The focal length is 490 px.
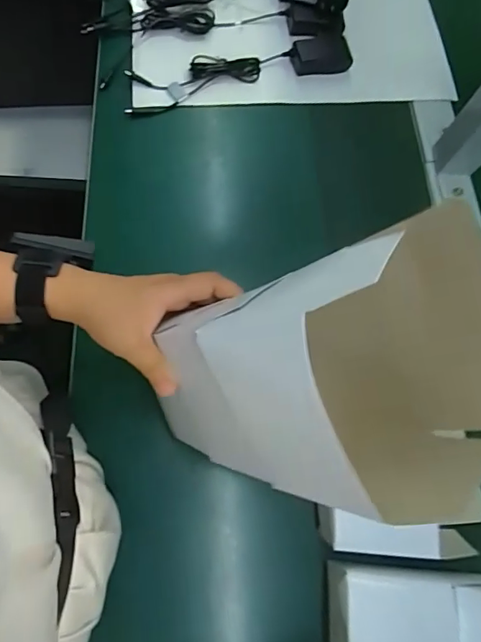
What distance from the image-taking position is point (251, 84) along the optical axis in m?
0.596

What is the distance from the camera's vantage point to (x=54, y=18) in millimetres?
761

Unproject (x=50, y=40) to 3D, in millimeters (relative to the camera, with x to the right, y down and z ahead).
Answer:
(-356, -523, 816)

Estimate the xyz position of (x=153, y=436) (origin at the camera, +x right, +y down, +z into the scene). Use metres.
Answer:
(-0.105, 0.126, 0.583)

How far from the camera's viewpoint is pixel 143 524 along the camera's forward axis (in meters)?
0.569

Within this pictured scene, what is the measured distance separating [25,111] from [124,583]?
93.6 cm

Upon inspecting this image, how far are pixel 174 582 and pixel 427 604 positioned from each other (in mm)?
249

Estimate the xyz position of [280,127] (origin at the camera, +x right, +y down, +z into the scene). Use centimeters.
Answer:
(4.8, -24.7, 59.9)

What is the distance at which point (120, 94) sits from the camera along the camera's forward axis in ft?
1.881

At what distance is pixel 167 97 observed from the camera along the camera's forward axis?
1.891 ft

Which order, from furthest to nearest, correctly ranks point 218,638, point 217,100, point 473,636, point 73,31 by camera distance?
point 73,31, point 217,100, point 218,638, point 473,636

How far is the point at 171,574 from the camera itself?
55.3 centimetres

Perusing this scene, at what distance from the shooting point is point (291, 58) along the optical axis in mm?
601

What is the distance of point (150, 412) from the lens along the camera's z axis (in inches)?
22.85

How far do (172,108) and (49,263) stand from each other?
12.66 inches

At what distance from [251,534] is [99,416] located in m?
0.206

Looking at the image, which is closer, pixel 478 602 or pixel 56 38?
pixel 478 602

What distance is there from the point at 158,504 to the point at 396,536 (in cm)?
25.9

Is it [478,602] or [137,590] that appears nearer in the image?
[478,602]

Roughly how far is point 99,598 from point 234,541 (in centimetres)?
23.1

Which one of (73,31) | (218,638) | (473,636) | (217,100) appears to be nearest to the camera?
(473,636)

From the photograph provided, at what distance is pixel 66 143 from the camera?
1.061 metres

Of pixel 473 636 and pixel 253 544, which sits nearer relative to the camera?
pixel 473 636
